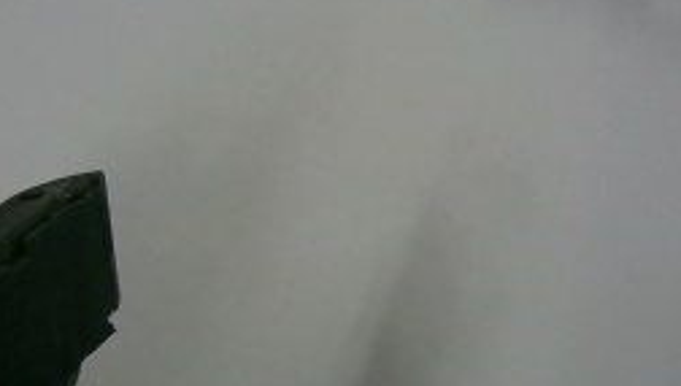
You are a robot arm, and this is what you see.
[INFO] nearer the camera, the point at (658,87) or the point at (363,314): The point at (363,314).
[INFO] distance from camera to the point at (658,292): 20 centimeters.
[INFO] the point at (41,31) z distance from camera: 22 centimeters.
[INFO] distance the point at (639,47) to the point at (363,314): 16 centimeters.
